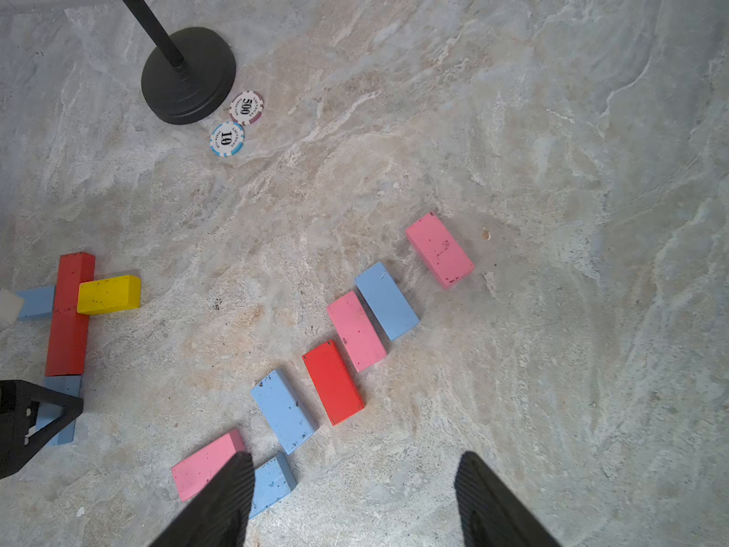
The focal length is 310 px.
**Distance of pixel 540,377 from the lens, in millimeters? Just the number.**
245

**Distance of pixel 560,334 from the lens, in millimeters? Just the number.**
251

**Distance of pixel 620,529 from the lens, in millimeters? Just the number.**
215

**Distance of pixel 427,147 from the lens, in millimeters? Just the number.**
307

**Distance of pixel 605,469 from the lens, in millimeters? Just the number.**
225

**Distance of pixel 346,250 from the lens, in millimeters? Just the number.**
293

